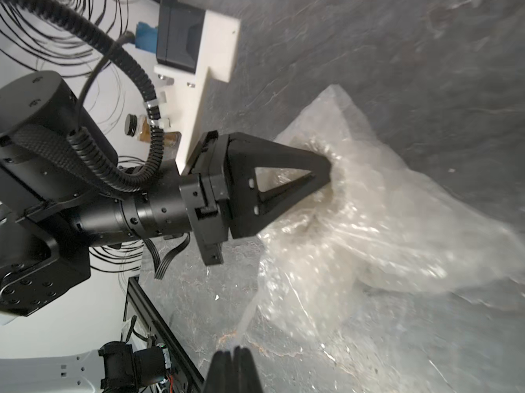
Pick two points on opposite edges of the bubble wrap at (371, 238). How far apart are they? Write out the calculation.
Real size ≈ 12.2 cm
Edges: (291, 334), (424, 175)
Apparent size = sqrt((424 - 291)^2 + (334 - 175)^2) = 207 px
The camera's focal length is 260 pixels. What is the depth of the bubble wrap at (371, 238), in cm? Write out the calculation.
Depth = focal length * real size / apparent size = 260 * 12.2 / 207 = 15.3 cm
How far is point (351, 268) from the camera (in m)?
0.177
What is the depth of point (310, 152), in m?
0.185
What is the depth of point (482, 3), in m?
0.193
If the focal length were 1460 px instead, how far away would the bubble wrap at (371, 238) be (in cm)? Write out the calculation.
Depth = focal length * real size / apparent size = 1460 * 12.2 / 207 = 86.0 cm
